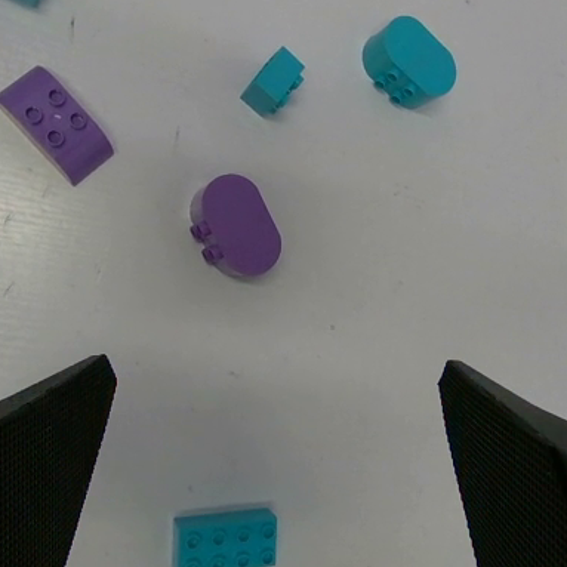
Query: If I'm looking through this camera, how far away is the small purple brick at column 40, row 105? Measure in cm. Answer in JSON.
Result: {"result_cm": 31.1}
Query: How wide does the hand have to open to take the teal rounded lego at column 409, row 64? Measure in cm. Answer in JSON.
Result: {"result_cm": 5.9}
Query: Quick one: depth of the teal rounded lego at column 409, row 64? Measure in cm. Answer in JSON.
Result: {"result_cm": 39.0}
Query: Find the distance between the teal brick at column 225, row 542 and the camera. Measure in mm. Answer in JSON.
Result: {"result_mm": 351}
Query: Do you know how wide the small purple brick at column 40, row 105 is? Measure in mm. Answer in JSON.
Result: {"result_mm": 32}
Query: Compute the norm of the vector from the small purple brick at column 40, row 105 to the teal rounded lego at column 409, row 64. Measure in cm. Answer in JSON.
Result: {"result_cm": 23.5}
